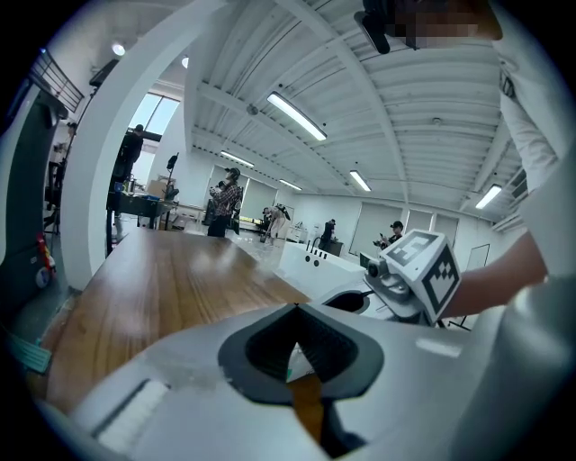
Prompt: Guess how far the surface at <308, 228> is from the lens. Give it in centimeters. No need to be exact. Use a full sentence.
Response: The surface at <308, 228> lies at roughly 522 centimeters from the camera.

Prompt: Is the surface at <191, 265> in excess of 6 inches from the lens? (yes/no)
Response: Yes

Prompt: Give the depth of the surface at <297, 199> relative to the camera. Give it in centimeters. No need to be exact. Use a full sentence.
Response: The camera is separated from the surface at <297, 199> by 542 centimeters.

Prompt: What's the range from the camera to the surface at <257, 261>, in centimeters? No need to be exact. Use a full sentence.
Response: Relative to the camera, the surface at <257, 261> sits at a depth of 65 centimeters.

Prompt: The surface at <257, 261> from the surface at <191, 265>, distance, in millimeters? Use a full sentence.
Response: The Euclidean distance from the surface at <257, 261> to the surface at <191, 265> measures 307 millimeters.

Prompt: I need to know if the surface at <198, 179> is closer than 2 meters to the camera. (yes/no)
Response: No

